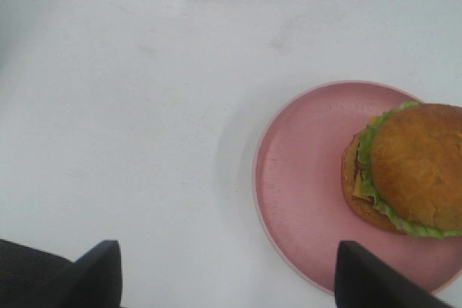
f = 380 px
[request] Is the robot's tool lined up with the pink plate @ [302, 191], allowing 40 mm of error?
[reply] no
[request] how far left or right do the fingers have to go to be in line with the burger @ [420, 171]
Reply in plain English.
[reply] Around 137 mm to the right.
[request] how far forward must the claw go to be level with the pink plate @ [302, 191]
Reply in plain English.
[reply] 219 mm ahead.
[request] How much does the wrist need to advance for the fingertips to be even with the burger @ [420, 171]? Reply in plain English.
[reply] Approx. 147 mm.
